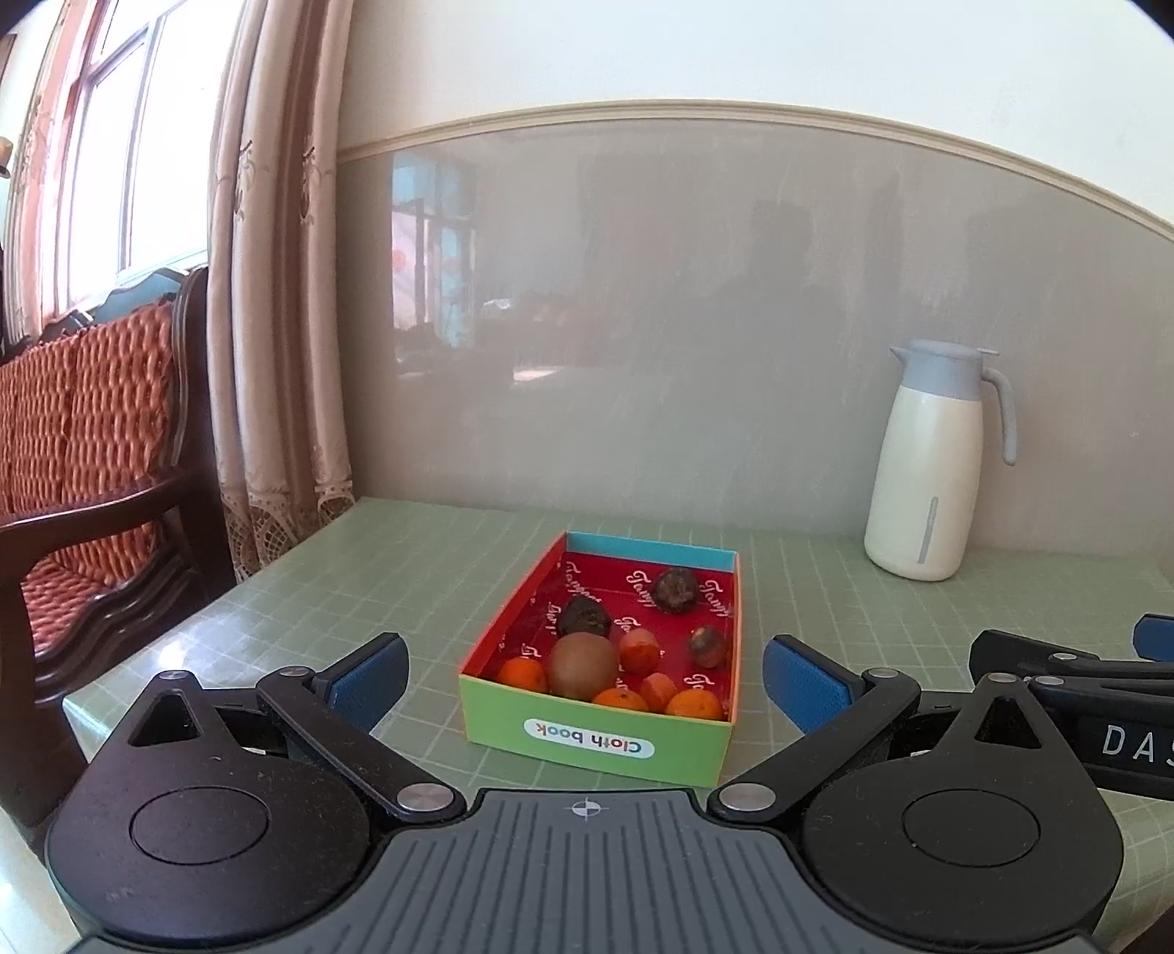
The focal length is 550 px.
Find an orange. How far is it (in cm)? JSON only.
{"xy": [523, 674], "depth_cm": 34.3}
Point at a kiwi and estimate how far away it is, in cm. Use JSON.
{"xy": [580, 664], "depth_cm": 34.3}
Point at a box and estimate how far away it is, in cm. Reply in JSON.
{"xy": [613, 571], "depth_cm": 51.3}
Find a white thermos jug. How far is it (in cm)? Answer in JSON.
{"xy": [931, 452], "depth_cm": 49.1}
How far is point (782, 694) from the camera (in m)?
0.121
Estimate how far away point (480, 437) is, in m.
0.740
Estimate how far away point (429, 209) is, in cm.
65.4
